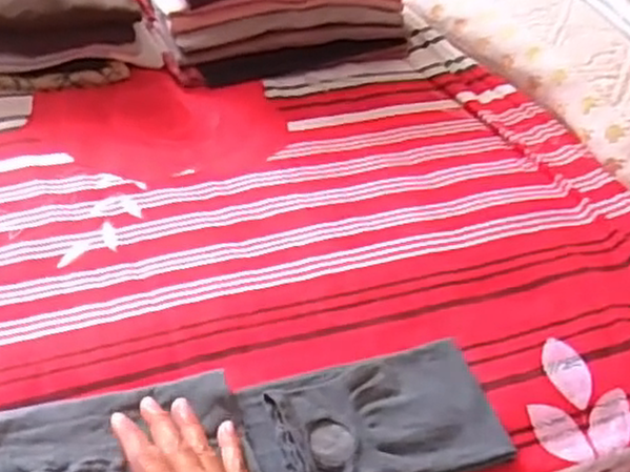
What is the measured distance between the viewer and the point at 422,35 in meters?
1.016

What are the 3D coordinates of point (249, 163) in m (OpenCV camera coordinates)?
(-0.068, -0.074, 0.775)

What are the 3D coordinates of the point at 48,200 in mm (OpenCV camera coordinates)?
(-248, -34, 684)

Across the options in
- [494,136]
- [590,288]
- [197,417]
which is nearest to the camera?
[197,417]

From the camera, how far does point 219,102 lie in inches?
33.20

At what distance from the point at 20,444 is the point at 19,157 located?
0.318m

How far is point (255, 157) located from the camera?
0.782 metres

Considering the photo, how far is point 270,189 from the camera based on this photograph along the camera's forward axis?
747 millimetres

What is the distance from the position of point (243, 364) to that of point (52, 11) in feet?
1.444

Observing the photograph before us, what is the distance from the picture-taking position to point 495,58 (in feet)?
3.151

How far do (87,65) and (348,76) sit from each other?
303mm

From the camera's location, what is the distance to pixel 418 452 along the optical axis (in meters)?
0.579

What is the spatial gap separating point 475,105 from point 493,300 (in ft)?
0.971

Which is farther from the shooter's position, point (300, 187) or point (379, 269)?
point (300, 187)

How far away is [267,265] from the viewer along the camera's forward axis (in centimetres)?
66.7

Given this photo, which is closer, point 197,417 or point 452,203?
point 197,417

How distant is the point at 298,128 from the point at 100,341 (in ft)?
1.167

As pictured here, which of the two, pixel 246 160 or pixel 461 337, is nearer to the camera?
pixel 461 337

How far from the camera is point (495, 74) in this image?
963 millimetres

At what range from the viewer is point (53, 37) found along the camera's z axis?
0.787 meters

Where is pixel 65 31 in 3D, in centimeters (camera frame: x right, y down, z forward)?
(-26.5, -21.8, 78.7)

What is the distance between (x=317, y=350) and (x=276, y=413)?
0.079 metres

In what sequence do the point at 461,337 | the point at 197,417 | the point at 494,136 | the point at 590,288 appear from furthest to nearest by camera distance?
the point at 494,136 → the point at 590,288 → the point at 461,337 → the point at 197,417
